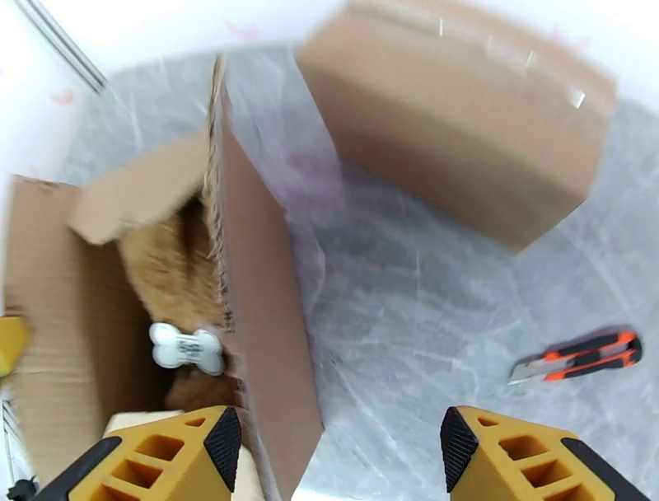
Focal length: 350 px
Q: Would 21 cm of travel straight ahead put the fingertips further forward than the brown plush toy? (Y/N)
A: Y
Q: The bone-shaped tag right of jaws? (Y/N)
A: N
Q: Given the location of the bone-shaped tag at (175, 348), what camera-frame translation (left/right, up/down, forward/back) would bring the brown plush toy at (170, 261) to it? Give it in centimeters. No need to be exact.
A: right by 0; down by 6; back by 1
